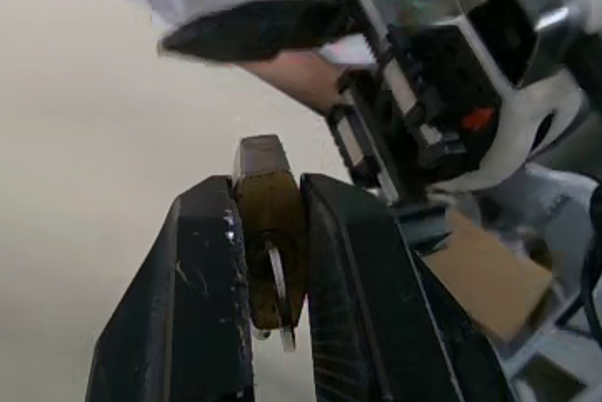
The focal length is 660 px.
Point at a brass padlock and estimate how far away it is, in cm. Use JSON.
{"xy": [269, 226], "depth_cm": 9.6}
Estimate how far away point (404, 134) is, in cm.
23.0
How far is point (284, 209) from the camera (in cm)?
9.6
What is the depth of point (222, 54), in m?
0.236
